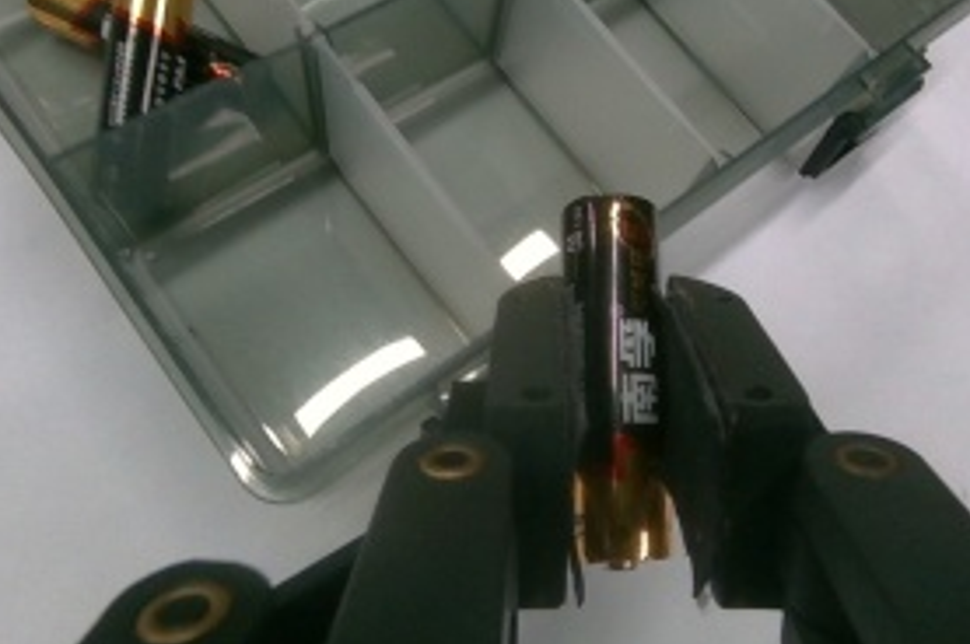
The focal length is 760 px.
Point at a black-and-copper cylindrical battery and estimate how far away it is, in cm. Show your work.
Location: (611, 218)
Edge pixels: (607, 196), (626, 567)
Size in pixels = sqrt((626 - 607)^2 + (567 - 196)^2) = 371 px
True size ≈ 5.1 cm
Depth = focal length * true size / size in pixels = 760 * 5.1 / 371 = 10.4 cm
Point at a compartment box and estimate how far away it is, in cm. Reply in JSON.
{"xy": [541, 40], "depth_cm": 16.7}
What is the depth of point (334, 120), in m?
0.15
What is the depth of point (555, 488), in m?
0.07
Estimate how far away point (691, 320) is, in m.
0.09
